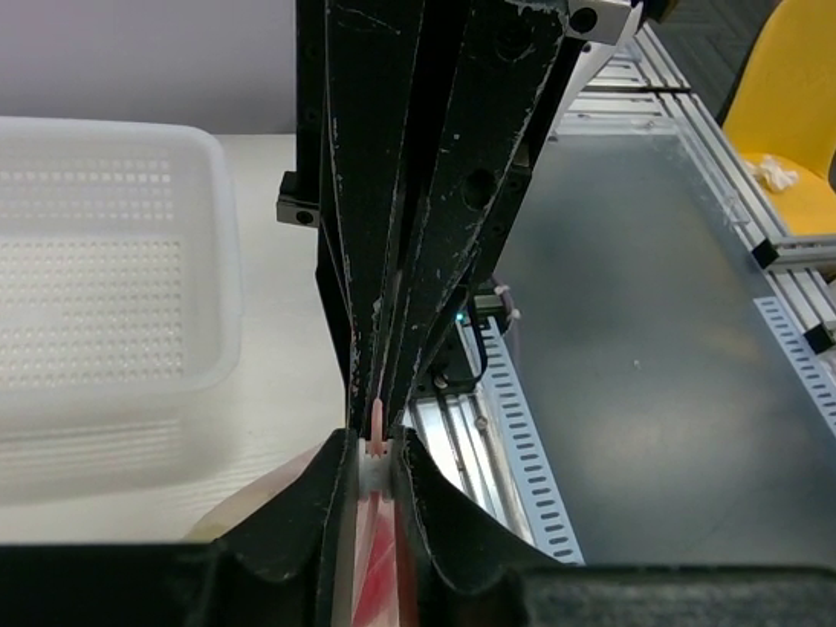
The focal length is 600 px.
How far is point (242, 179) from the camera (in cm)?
65.1
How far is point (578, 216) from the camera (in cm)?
72.2
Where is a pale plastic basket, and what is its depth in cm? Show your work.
Position in the image: (58, 256)
Edge pixels: (57, 120), (57, 424)
Size in the image = 424 − 120 = 304 px
Physical size ≈ 25.5 cm
Depth = focal length × physical size / size in the image = 600 × 25.5 / 304 = 50.3 cm
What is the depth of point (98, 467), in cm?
47.4
